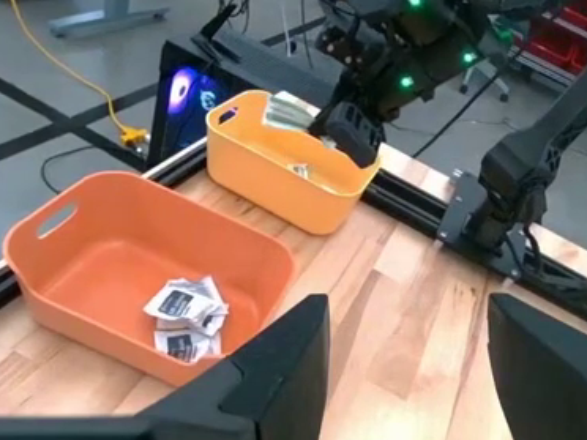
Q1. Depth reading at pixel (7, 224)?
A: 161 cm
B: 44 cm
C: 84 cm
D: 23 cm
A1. A

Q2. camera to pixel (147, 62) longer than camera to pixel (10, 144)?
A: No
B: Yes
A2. B

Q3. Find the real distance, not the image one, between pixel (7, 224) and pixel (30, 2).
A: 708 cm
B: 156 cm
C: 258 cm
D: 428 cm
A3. B

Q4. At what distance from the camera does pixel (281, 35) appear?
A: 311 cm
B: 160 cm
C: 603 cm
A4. A

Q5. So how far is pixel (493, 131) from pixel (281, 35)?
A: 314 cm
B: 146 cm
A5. B

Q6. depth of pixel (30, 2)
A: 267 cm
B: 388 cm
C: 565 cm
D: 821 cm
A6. A

